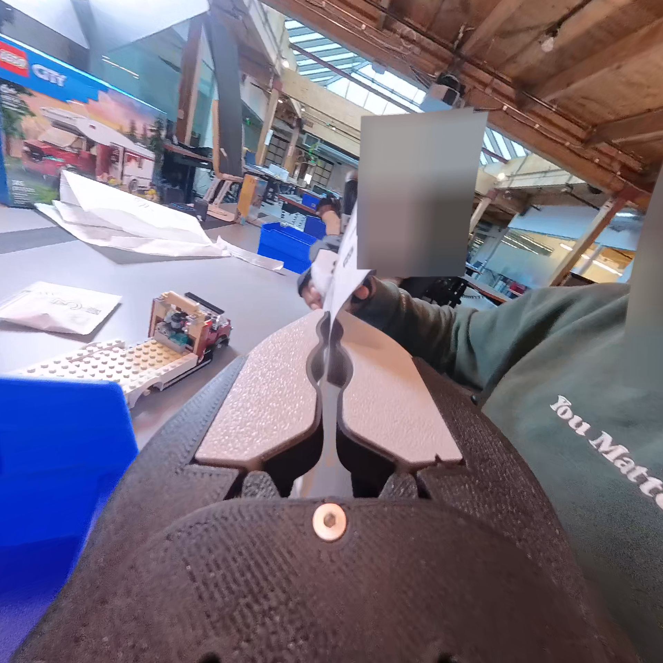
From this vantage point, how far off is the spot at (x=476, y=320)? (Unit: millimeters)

About 448 millimeters

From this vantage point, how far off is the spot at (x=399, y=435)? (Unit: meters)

About 0.07 meters

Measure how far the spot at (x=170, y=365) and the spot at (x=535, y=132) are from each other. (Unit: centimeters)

About 604 centimeters

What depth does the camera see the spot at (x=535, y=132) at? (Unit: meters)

About 4.28 meters

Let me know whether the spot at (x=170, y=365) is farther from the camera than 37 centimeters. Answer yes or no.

No

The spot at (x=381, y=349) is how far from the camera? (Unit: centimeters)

About 10 centimeters

